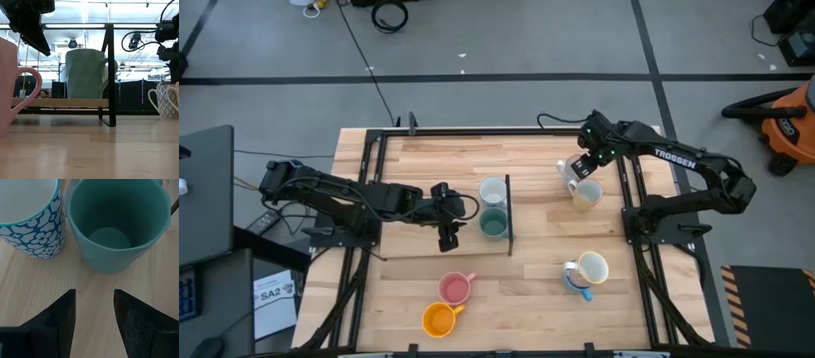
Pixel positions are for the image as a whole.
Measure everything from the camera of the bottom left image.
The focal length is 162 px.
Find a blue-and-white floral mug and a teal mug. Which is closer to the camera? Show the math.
Blue-and-white floral mug: pixel (15, 209), depth ≈ 14.4 cm
Teal mug: pixel (118, 223), depth ≈ 22.7 cm
Compare the depths: 14.4 < 22.7
Closer: blue-and-white floral mug
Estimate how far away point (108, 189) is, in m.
0.172
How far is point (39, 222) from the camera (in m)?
0.138
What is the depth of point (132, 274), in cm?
26.5
